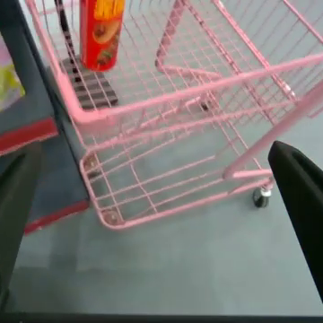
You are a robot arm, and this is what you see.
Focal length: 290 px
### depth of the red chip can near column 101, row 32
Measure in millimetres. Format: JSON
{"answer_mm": 443}

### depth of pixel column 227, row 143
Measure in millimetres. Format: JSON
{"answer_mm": 1157}

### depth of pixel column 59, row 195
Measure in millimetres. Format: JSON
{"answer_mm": 919}

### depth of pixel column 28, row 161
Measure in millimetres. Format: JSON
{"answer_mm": 105}

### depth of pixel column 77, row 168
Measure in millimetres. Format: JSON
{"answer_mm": 959}

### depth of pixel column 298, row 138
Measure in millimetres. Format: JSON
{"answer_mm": 1317}

